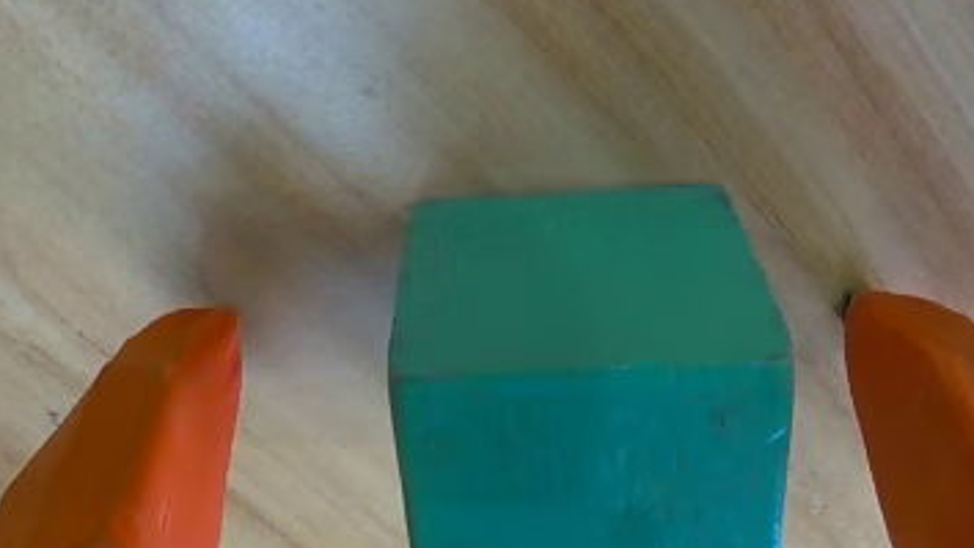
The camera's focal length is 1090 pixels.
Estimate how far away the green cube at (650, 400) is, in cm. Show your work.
Actual span ≈ 3.8 cm
Edges: (395, 412), (793, 394)
Span in the image = √((793 − 395)² + (412 − 394)²) = 398 px
Depth = focal length × actual span / span in the image = 1090 × 3.8 / 398 = 10.4 cm
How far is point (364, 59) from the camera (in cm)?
13.1
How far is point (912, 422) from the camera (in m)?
0.119
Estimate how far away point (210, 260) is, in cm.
14.6
